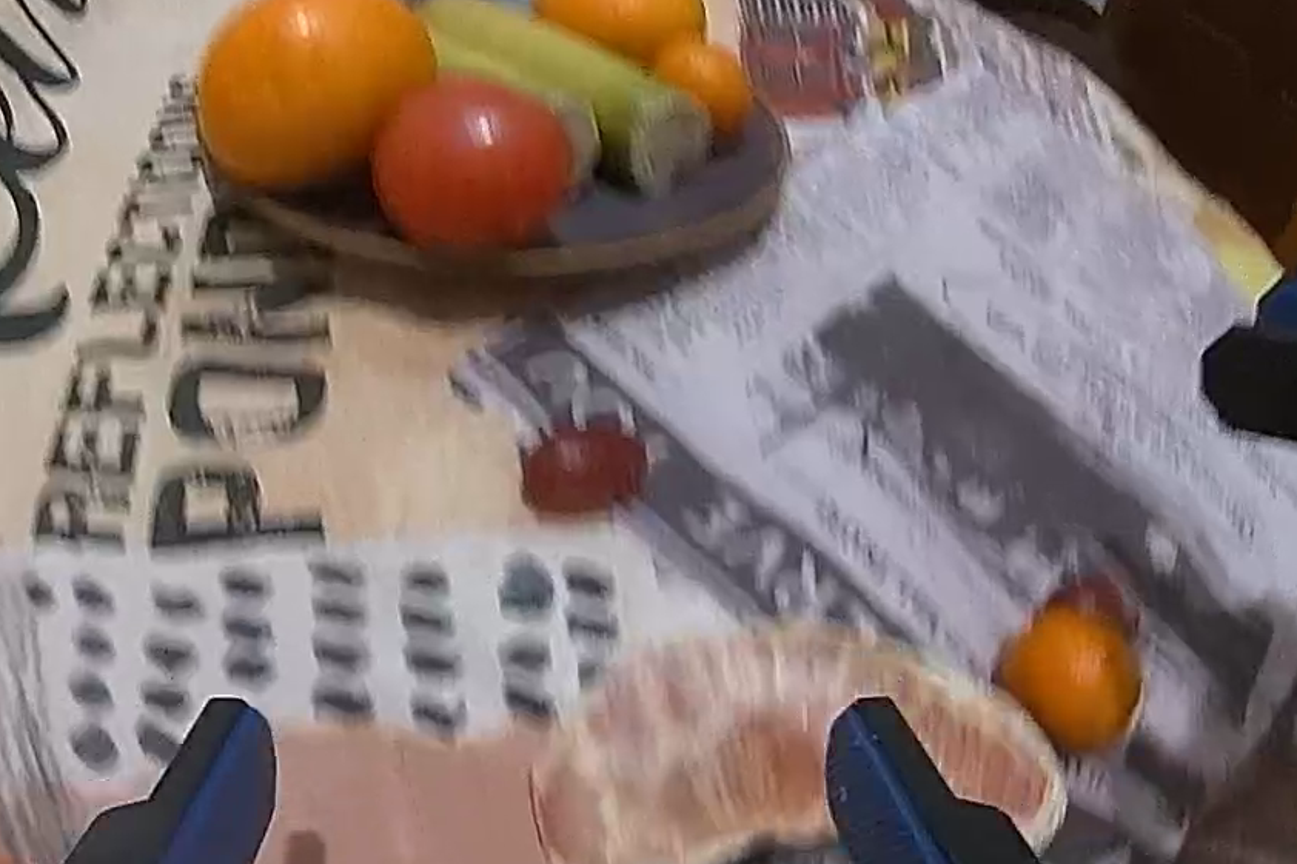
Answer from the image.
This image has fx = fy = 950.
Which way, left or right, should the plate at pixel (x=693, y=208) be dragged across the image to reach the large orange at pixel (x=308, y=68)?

left

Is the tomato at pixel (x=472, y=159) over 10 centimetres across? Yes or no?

No.

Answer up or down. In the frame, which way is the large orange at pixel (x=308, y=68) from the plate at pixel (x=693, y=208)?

up

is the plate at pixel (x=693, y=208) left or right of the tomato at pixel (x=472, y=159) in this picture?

right

